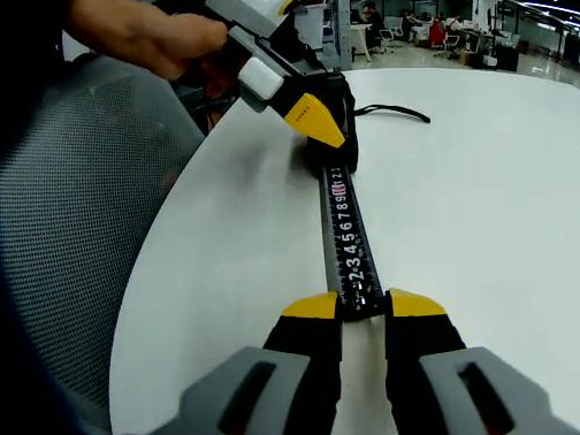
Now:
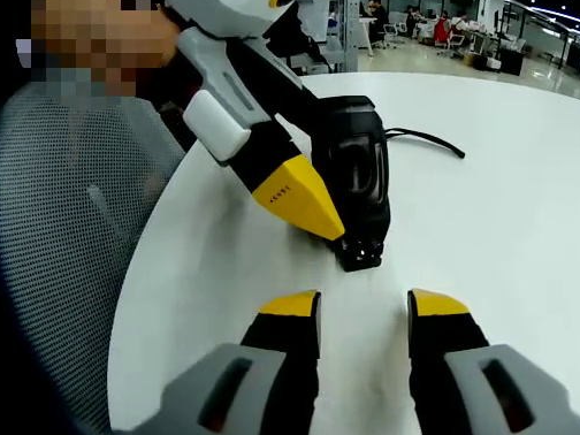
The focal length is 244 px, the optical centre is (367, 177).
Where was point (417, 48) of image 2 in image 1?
[414, 52]
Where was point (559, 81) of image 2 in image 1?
[558, 74]
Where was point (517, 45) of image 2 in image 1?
[512, 41]
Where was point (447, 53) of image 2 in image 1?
[443, 54]
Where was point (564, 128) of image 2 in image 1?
[538, 103]
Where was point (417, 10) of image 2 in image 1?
[412, 14]
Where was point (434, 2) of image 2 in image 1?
[428, 5]
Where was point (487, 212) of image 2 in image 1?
[445, 156]
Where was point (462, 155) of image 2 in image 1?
[428, 121]
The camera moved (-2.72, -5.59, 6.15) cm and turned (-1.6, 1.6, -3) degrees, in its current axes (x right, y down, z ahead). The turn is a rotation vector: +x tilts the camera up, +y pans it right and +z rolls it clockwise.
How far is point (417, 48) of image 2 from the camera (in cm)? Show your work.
In image 1: (414, 52)
Lens distortion: too large to triangulate
Estimated depth: about 452.5 cm
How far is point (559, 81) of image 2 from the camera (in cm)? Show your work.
In image 1: (558, 74)
Lens distortion: too large to triangulate
Estimated depth: about 365.7 cm
